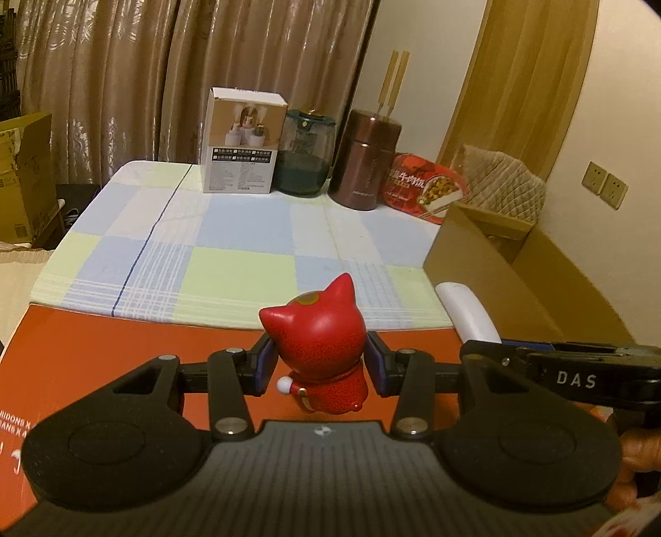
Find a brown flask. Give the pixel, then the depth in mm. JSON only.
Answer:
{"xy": [368, 157], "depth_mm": 570}

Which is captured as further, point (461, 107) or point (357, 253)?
point (461, 107)

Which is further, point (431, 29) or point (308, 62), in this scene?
point (308, 62)

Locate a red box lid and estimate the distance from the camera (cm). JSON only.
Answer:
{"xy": [103, 351], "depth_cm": 24.6}

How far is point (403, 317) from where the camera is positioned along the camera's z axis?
40.1cm

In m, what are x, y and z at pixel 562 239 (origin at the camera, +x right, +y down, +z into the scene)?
(0.806, -0.081, 0.812)

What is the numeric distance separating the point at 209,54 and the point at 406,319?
1.32 m

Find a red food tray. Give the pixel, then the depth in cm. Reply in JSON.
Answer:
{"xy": [426, 186], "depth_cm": 64.8}

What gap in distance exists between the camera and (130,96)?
1.08 metres

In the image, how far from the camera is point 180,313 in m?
0.32

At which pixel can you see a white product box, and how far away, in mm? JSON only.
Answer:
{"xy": [244, 141], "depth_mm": 502}

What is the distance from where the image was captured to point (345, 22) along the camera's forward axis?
1125mm

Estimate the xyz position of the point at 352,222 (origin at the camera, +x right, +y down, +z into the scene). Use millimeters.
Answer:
(54, -77, 578)

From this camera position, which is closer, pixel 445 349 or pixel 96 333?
pixel 96 333

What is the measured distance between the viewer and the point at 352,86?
1.28 meters

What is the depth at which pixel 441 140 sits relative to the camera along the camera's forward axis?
0.73 metres

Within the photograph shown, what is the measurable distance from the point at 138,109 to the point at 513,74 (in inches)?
58.83

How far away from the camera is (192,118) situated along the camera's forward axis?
47.83 inches

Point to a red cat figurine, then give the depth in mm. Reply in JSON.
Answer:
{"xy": [322, 343], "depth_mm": 128}

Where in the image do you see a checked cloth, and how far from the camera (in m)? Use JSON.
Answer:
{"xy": [248, 244], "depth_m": 0.448}

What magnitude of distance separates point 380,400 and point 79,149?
170.5 centimetres

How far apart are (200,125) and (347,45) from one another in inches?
30.78

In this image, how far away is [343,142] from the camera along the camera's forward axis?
583mm
